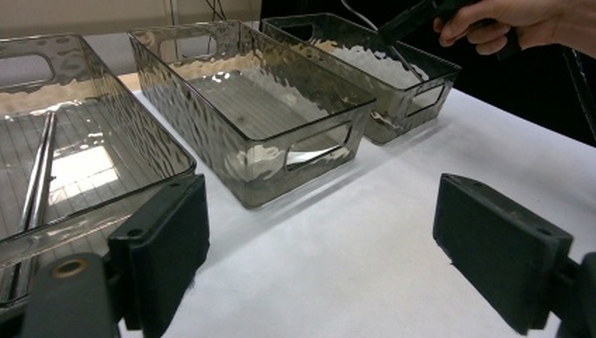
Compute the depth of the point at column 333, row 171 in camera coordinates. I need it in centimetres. The camera is 32.9 centimetres from the point at column 333, row 171.
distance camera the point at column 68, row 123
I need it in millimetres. I'd estimate 324 millimetres.
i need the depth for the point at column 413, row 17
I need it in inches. Around 13.5 inches.
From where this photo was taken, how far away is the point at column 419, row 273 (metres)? Approximately 0.245 metres.
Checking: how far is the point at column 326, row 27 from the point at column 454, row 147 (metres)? Straight line: 0.310 metres.
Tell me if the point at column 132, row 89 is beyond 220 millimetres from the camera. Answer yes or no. Yes.
